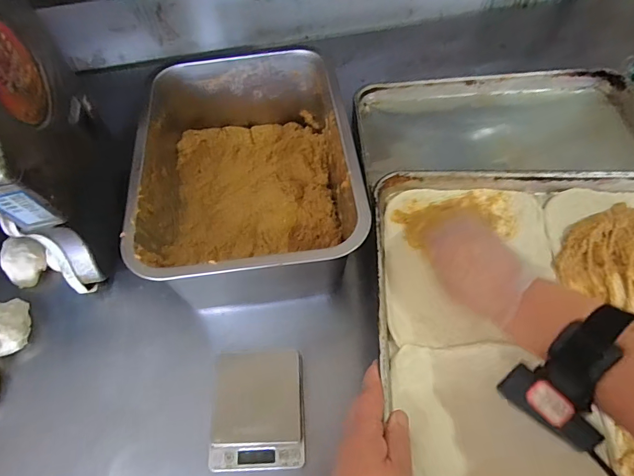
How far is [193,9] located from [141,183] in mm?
495

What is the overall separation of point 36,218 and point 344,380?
0.389m

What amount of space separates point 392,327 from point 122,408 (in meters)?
0.343

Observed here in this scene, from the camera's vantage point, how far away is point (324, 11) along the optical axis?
0.838 meters

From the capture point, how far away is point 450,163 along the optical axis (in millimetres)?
589

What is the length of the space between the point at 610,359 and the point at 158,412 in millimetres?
466

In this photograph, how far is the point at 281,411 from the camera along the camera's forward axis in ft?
1.483

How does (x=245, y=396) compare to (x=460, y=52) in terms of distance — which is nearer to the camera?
(x=245, y=396)

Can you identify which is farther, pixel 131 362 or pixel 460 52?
pixel 460 52

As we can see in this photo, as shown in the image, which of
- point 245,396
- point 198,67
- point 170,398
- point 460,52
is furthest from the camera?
point 460,52

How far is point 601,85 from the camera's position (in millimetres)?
637

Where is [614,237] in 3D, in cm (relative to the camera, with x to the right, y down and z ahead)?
(32.1, -0.1, 45.6)

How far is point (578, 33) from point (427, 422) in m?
0.915

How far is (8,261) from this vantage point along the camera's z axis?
54.7 cm

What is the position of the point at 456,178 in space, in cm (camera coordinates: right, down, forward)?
(16.6, -7.2, 49.8)

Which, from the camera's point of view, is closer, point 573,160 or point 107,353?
point 107,353

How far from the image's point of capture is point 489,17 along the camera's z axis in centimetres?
93.1

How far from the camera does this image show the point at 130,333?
1.741 ft

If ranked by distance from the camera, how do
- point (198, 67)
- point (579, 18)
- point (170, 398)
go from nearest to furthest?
point (170, 398) < point (198, 67) < point (579, 18)

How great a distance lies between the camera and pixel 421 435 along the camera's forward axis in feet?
1.215

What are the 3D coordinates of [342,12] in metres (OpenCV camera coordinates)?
(0.051, -0.465, 0.842)

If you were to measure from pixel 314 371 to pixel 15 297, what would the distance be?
41.7 centimetres

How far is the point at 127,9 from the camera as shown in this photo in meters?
0.730
